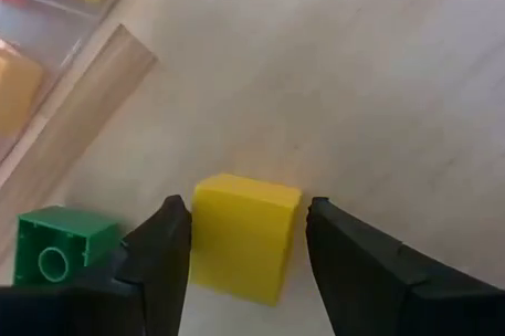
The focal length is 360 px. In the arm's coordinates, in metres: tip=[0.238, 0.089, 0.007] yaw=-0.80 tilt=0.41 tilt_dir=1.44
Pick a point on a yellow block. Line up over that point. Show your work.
Yellow block: at (241, 238)
Where the gripper would land: (250, 212)
Error right in the picture ≈ -0.003 m
Error up in the picture ≈ -0.007 m
Picture right, in the arm's axes = (cos(yaw), sin(yaw)) = (cos(-0.80), sin(-0.80)) = (0.697, -0.717)
Picture up, in the arm's axes = (-sin(yaw), cos(yaw)) = (0.717, 0.697)
Move = error right × picture right + error up × picture up = -0.003 × (0.697, -0.717) + (-0.007) × (0.717, 0.697) = (-0.007, -0.003) m
Target = tip + move = (0.238, 0.089) + (-0.007, -0.003) = (0.231, 0.086) m
Length of the move = √((-0.007)² + (-0.003)²) = 0.008 m
Already lined up (within 0.02 m)? 0.008 < 0.02, so yes
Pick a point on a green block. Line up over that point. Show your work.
Green block: at (59, 249)
Where the gripper would land: (250, 212)
Error right in the picture ≈ -0.070 m
Error up in the picture ≈ -0.017 m
Picture right, in the arm's axes = (cos(yaw), sin(yaw)) = (cos(-0.80), sin(-0.80)) = (0.697, -0.717)
Picture up, in the arm's axes = (-sin(yaw), cos(yaw)) = (0.717, 0.697)
Move = error right × picture right + error up × picture up = -0.070 × (0.697, -0.717) + (-0.017) × (0.717, 0.697) = (-0.061, 0.038) m
Target = tip + move = (0.238, 0.089) + (-0.061, 0.038) = (0.177, 0.127) m
Length of the move = √((-0.061)² + 0.038²) = 0.072 m
Already lined up (within 0.02 m)? 0.072 ≥ 0.02, so no
